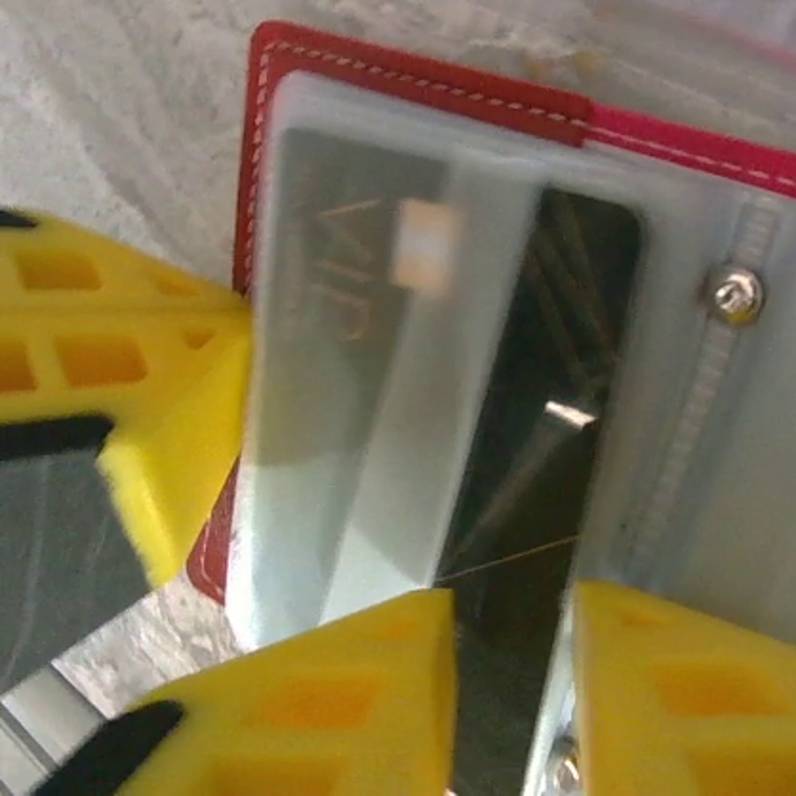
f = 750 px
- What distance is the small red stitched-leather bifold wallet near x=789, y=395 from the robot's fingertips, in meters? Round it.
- 0.04 meters
